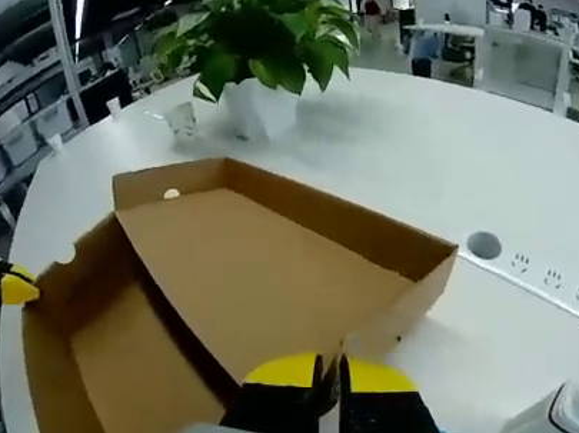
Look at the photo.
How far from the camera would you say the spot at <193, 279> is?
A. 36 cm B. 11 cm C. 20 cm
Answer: C
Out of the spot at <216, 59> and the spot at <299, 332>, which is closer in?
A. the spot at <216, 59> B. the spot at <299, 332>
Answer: B
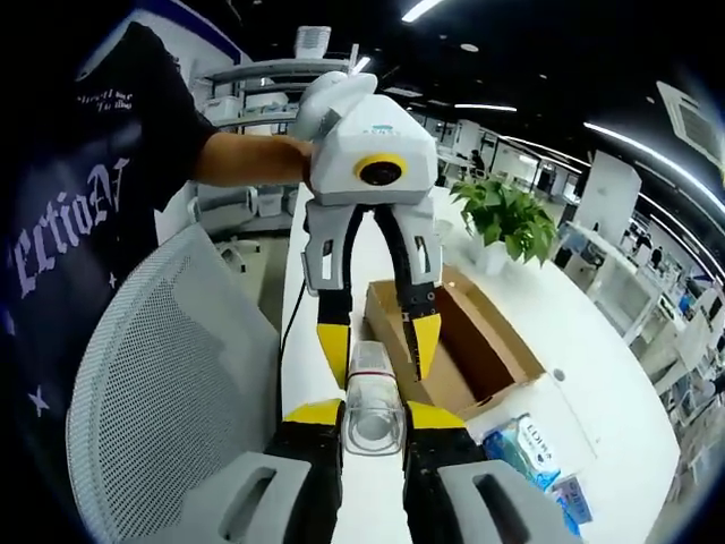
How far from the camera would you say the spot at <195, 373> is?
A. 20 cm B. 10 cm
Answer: A
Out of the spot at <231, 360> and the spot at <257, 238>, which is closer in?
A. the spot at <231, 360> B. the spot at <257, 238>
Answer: A
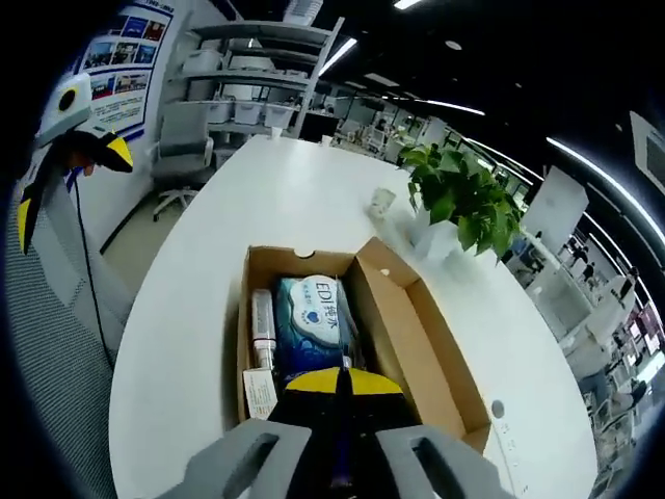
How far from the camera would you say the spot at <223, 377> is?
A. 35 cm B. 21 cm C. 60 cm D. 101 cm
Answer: B
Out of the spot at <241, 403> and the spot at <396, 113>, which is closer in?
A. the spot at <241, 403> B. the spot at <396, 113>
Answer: A
